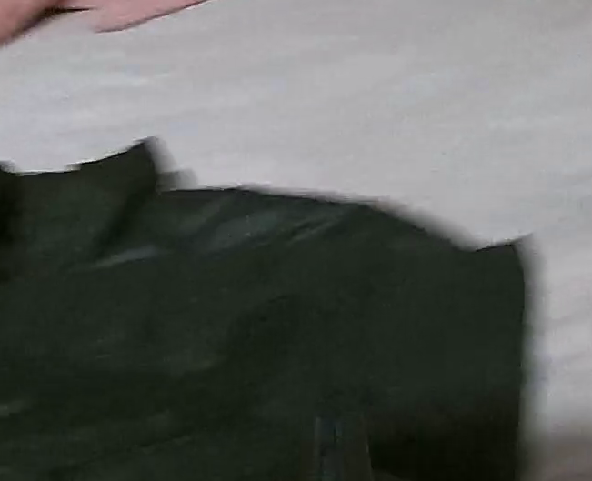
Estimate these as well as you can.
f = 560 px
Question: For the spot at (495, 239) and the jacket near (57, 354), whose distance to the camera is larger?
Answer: spot at (495, 239)

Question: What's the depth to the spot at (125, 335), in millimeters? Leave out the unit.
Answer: 240

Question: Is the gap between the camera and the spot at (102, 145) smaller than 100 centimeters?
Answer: yes

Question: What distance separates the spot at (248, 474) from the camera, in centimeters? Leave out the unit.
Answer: 17.2

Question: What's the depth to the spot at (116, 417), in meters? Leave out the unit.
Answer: 0.201

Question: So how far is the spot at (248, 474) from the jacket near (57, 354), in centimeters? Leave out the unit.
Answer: 11.6

